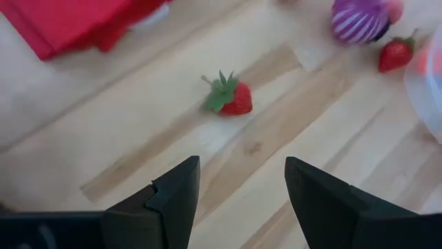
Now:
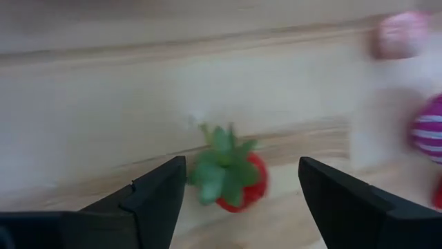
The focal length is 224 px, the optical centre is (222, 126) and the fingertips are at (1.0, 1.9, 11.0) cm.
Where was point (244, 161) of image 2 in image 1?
[234, 88]
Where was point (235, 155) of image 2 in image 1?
[228, 86]
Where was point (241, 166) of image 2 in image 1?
[231, 91]
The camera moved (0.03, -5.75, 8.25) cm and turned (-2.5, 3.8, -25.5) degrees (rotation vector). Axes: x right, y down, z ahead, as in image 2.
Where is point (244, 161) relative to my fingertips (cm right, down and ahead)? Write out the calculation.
In image 1: (234, 88)
Lens distortion: small
With the camera's turn undone = (234, 88) rotated by (2.5, -3.8, 25.5) degrees = (237, 84)
Parallax in y = 84 - 161 = -77 px
Pixels from centre = 84 - 126 = -42 px
Depth = (focal length * move down - pixels from centre * move ahead) / parallax = (224 * (-5.75) - (-42) * 8.25) / (-77) = (-1288 - (-346.5)) / (-77) = -941.5 / (-77) = 12.2 cm
Right of the camera = (x - centre x) * depth / focal length = (244 - 222) * 12.2 / 224 = 1.2 cm
Down from the camera = (y - centre y) * depth / focal length = (161 - 126) * 12.2 / 224 = 1.9 cm
From the fingertips = (right, down, depth) - fingertips = (1.2, 1.9, 12.2) - (1.0, 1.9, 11.0) = (0.2, 0.0, 1.2) cm
Would closing now pinch that exact spot? maybe
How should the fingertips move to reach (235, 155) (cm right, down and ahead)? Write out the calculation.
In image 1: (228, 86)
Lens distortion: small
With the camera's turn undone = (228, 86) rotated by (2.5, -3.8, 25.5) degrees = (233, 80)
Parallax in y = 80 - 155 = -75 px
Pixels from centre = 80 - 126 = -46 px
Depth = (focal length * move down - pixels from centre * move ahead) / parallax = (224 * (-5.75) - (-46) * 8.25) / (-75) = (-1288 - (-379.5)) / (-75) = -908.5 / (-75) = 12.1 cm
Right of the camera = (x - centre x) * depth / focal length = (235 - 222) * 12.1 / 224 = 0.7 cm
Down from the camera = (y - centre y) * depth / focal length = (155 - 126) * 12.1 / 224 = 1.6 cm
From the fingertips = (right, down, depth) - fingertips = (0.7, 1.6, 12.1) - (1.0, 1.9, 11.0) = (-0.3, -0.3, 1.1) cm
Would closing now pinch that exact spot? maybe
